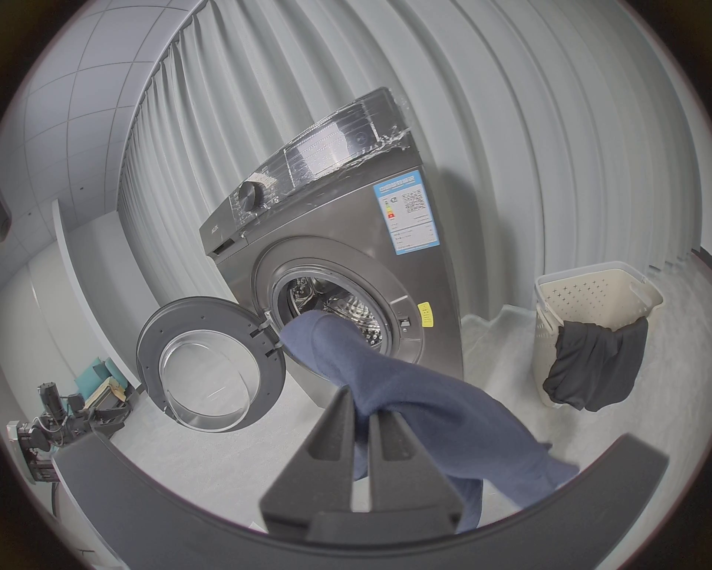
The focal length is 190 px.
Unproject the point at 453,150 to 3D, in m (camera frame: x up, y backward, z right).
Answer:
(0.492, -0.573, 0.350)

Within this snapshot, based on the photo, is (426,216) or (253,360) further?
(253,360)

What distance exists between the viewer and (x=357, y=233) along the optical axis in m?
0.303

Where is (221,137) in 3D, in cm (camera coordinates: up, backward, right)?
(83.1, -77.7, -76.2)

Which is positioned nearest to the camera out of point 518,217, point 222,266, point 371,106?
point 371,106

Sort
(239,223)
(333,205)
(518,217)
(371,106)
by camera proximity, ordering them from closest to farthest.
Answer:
1. (371,106)
2. (333,205)
3. (239,223)
4. (518,217)

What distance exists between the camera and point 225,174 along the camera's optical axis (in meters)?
0.886

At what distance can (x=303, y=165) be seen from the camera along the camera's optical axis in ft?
0.878

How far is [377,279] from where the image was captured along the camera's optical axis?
34.3cm

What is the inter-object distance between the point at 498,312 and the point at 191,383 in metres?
1.270

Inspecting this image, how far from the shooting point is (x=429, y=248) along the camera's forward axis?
0.273 m

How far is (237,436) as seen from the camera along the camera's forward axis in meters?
0.715

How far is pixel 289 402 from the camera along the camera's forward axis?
0.849 meters

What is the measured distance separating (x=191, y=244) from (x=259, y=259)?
1.506 metres

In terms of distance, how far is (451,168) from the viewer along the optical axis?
2.042ft

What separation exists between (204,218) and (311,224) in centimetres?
132.5

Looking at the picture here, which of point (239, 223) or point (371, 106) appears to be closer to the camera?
point (371, 106)

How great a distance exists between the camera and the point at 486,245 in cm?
67.4

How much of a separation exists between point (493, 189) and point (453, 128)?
0.300 metres

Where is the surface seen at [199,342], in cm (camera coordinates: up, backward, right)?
(-15.5, -41.9, -42.4)

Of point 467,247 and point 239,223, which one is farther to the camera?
point 467,247

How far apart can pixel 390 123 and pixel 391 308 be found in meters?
0.300

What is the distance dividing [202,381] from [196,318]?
0.192 metres
